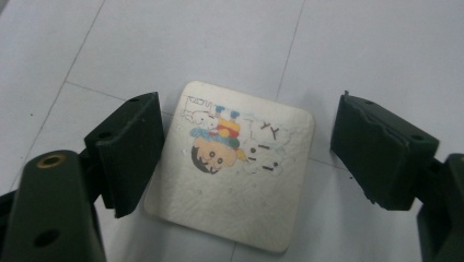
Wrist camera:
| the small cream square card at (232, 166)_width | 57 mm |
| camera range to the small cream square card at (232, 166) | 94 mm |
